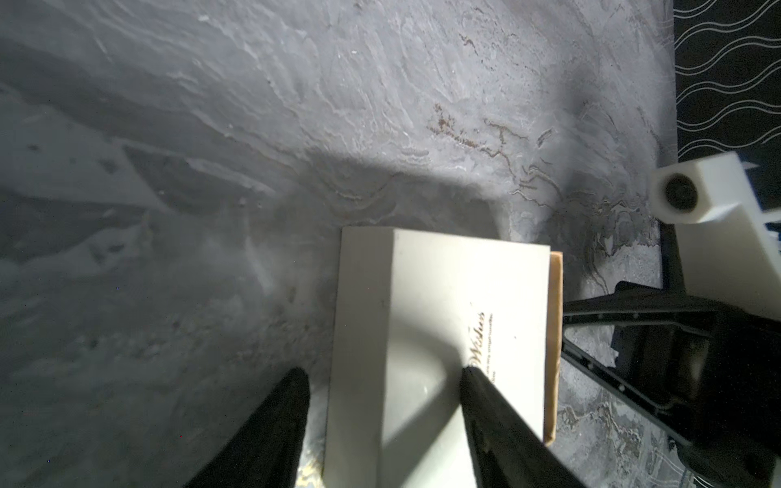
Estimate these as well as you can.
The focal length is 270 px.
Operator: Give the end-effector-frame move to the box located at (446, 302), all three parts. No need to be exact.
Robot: right: 2 cm, then up: 3 cm, then forward: 1 cm
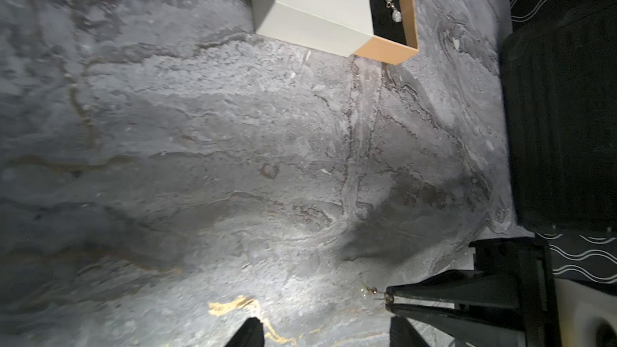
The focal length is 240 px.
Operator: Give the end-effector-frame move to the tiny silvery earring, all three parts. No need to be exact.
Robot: right: 7 cm, then up: 13 cm, then forward: 23 cm
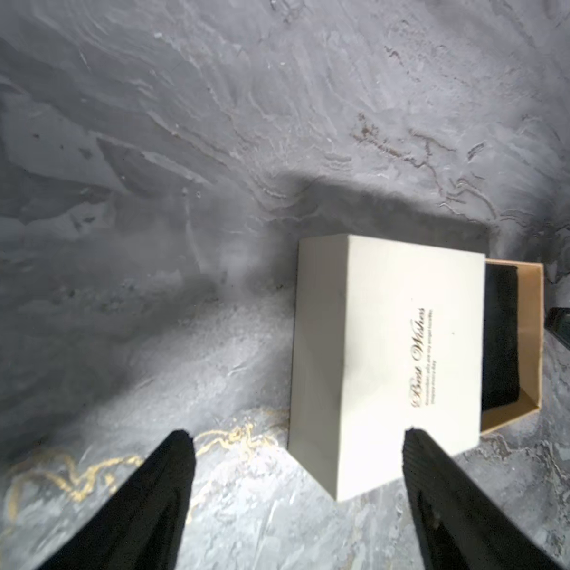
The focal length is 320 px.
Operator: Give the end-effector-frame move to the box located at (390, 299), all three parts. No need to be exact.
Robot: right: 4 cm, then up: 2 cm, then forward: 5 cm
